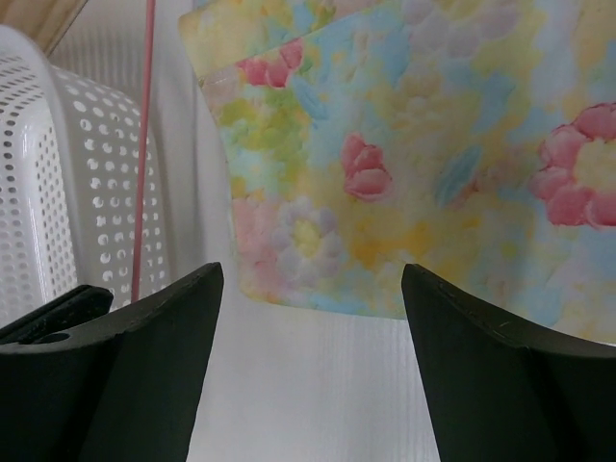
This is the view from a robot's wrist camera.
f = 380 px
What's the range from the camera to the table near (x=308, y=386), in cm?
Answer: 25.0 centimetres.
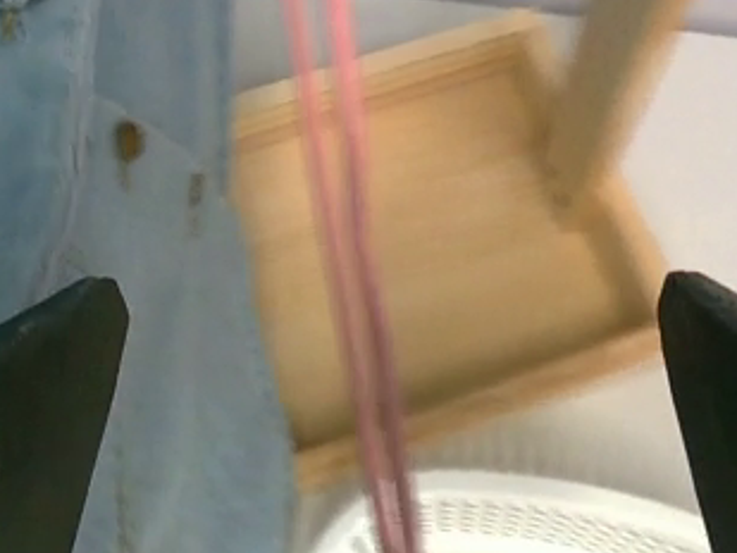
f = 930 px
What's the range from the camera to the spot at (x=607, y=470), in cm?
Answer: 53.5 centimetres.
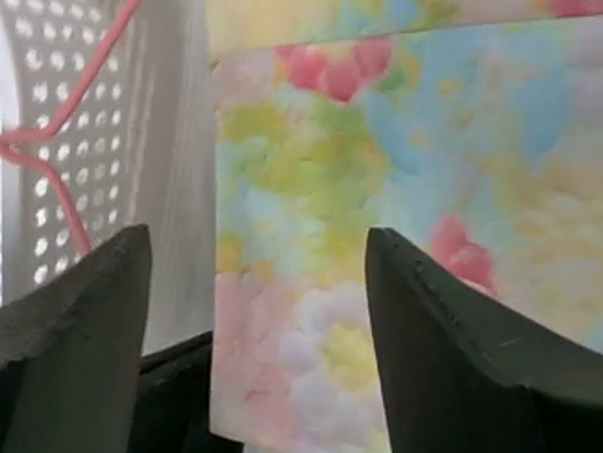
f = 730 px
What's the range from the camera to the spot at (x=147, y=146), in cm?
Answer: 32.4 centimetres.
